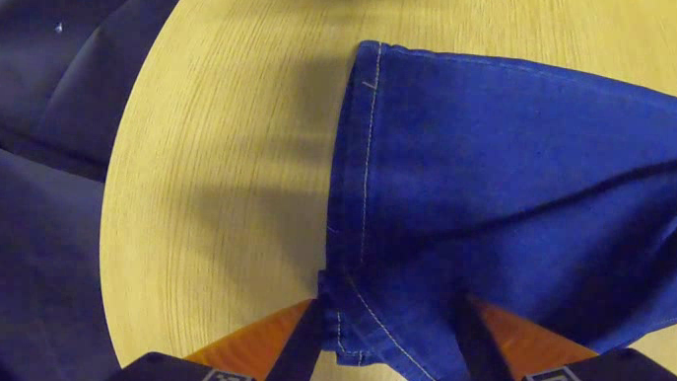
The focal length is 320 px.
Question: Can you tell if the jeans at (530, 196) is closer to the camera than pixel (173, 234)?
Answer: yes

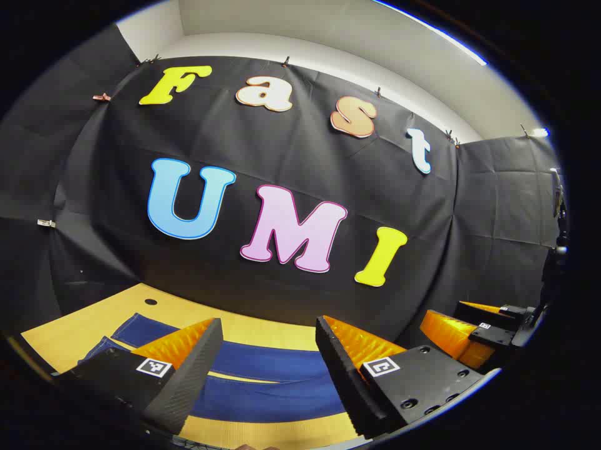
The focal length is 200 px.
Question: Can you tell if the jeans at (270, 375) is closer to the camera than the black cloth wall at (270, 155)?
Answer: yes

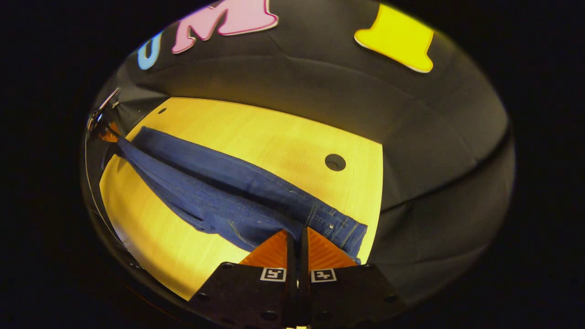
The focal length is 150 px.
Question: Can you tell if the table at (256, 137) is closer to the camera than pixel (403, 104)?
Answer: no

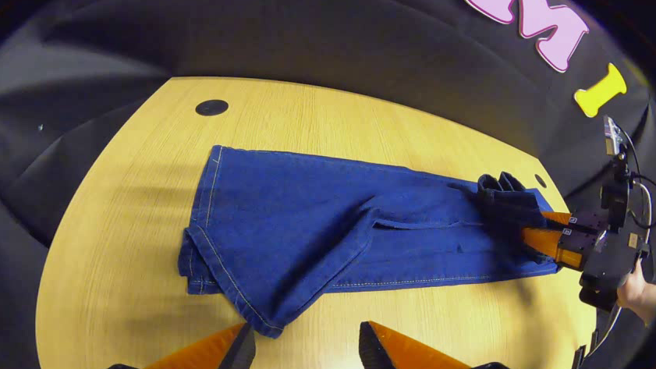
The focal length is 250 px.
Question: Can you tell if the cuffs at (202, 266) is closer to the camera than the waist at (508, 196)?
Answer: yes

